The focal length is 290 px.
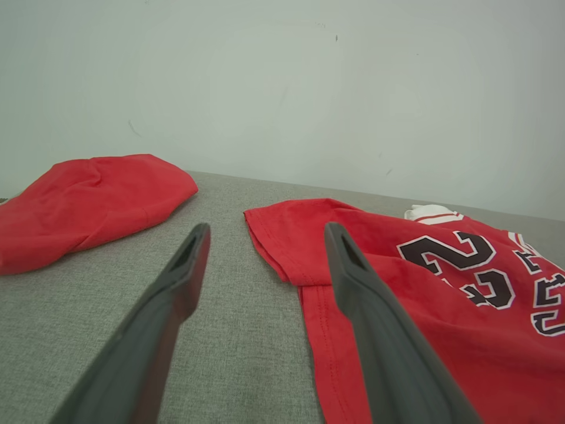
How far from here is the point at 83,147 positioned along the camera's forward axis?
1.924 feet

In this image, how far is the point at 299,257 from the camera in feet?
0.85

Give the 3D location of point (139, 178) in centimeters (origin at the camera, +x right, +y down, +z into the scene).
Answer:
(-17.2, -4.1, 33.3)

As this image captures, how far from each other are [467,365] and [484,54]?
58.6 centimetres

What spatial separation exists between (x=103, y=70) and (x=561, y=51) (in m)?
0.89

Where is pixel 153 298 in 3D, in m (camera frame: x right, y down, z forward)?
(-0.033, 0.022, 0.073)

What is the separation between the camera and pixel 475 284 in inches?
11.06

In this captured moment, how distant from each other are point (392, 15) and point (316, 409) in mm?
601

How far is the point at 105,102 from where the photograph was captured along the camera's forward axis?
548 mm

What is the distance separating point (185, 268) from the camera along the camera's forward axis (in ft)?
0.27

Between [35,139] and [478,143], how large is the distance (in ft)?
3.13

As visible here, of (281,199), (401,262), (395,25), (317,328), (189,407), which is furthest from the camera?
(395,25)

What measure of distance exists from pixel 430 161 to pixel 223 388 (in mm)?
623

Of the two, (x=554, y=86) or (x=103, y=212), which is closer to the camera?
(x=103, y=212)

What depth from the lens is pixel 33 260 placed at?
0.703ft

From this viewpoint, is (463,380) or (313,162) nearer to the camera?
(463,380)

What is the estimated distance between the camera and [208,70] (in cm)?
53.0

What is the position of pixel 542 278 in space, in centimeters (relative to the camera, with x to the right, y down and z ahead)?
(22.9, 5.9, 26.1)

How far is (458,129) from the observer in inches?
24.04

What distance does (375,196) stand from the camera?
47.1 cm

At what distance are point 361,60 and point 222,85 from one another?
0.870 feet

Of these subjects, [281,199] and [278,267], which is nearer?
[278,267]

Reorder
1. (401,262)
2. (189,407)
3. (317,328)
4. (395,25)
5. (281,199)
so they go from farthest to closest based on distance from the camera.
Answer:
1. (395,25)
2. (281,199)
3. (401,262)
4. (317,328)
5. (189,407)
